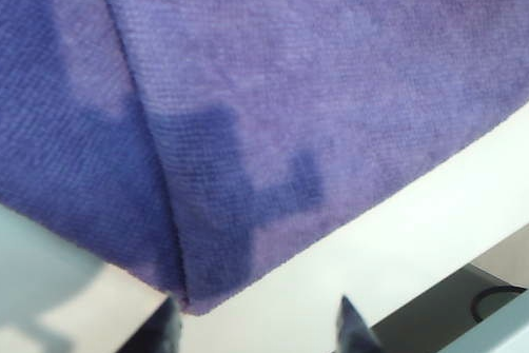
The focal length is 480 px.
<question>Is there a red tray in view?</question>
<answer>nope</answer>
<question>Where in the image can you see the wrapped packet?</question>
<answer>I'd need a view that shows the wrapped packet, and this one doesn't.</answer>
<question>From the tips of the fingers, how far forward along the approach axis is the cloth at 274,81, in m?</question>
<answer>0.081 metres</answer>
